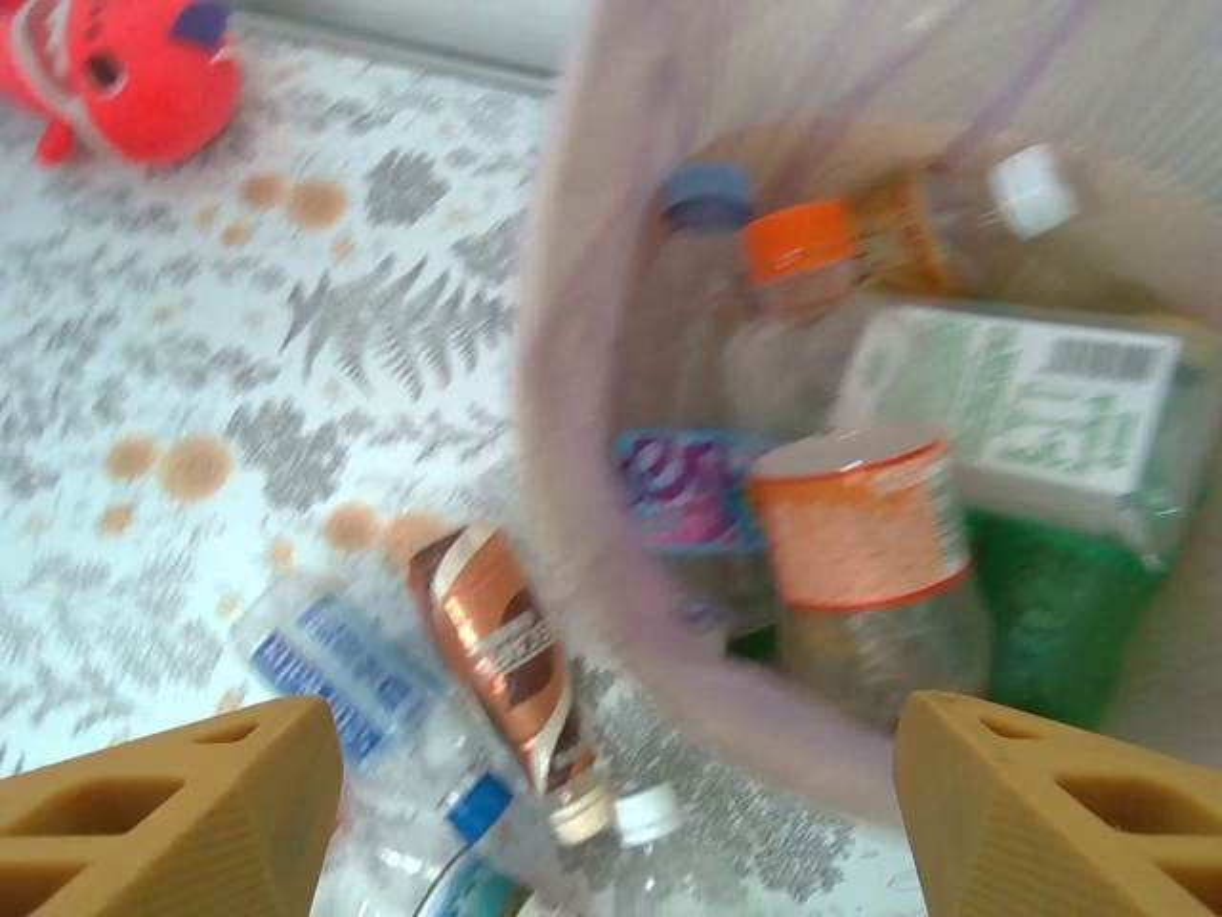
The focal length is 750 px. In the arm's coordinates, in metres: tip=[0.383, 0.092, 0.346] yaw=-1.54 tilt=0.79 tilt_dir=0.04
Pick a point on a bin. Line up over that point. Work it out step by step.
Bin: at (1075, 71)
Where the gripper would land: (620, 720)
Error right in the picture ≈ 0.149 m
Error up in the picture ≈ 0.198 m
Picture right, in the arm's axes = (cos(yaw), sin(yaw)) = (cos(-1.54), sin(-1.54)) = (0.031, -1.000)
Picture up, in the arm's axes = (-sin(yaw), cos(yaw)) = (1.000, 0.031)
Move = error right · picture right + error up · picture up = 0.149 · (0.031, -1.000) + 0.198 · (1.000, 0.031) = (0.203, -0.143) m
Target = tip + move = (0.383, 0.092) + (0.203, -0.143) = (0.586, -0.051) m
Length of the move = √(0.203² + (-0.143)²) = 0.248 m
Lined up to begin with (within 0.02 m)? 0.248 ≥ 0.02, so no
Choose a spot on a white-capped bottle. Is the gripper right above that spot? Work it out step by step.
White-capped bottle: at (673, 877)
Where the gripper would land: (620, 720)
Error right in the picture ≈ 0.027 m
Error up in the picture ≈ -0.077 m
Picture right, in the arm's axes = (cos(yaw), sin(yaw)) = (cos(-1.54), sin(-1.54)) = (0.031, -1.000)
Picture up, in the arm's axes = (-sin(yaw), cos(yaw)) = (1.000, 0.031)
Move = error right · picture right + error up · picture up = 0.027 · (0.031, -1.000) + (-0.077) · (1.000, 0.031) = (-0.076, -0.029) m
Target = tip + move = (0.383, 0.092) + (-0.076, -0.029) = (0.307, 0.063) m
Length of the move = √((-0.076)² + (-0.029)²) = 0.081 m
Lined up (within 0.02 m)? 0.081 ≥ 0.02, so no
